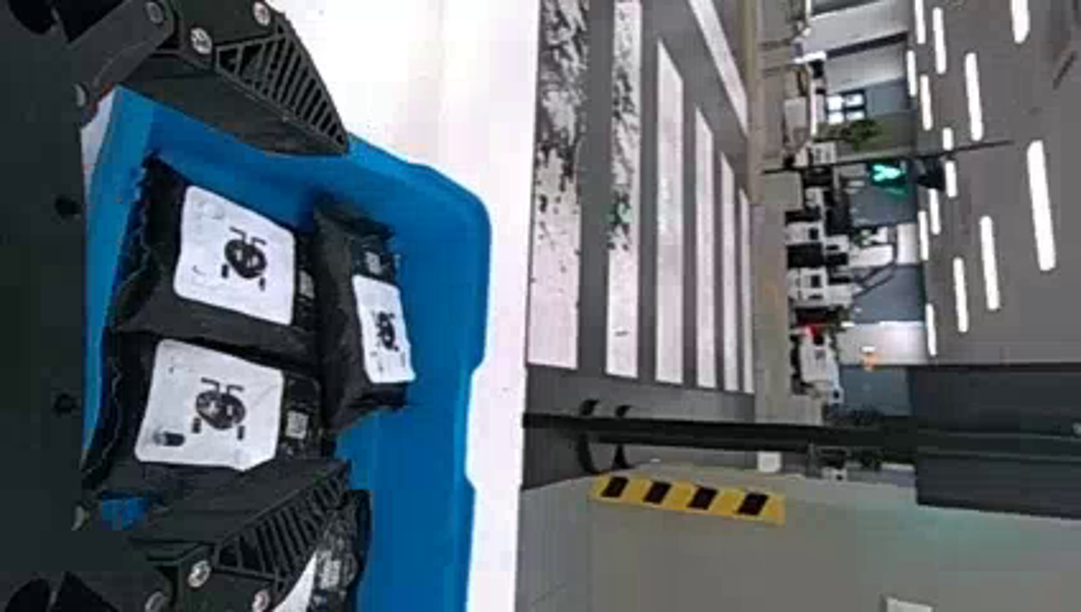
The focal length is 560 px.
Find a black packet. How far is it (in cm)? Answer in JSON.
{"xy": [215, 289], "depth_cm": 26.1}
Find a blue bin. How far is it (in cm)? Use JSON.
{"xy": [404, 447], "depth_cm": 38.7}
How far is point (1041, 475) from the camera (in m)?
1.19
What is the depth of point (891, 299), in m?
6.56
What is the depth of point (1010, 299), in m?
5.03
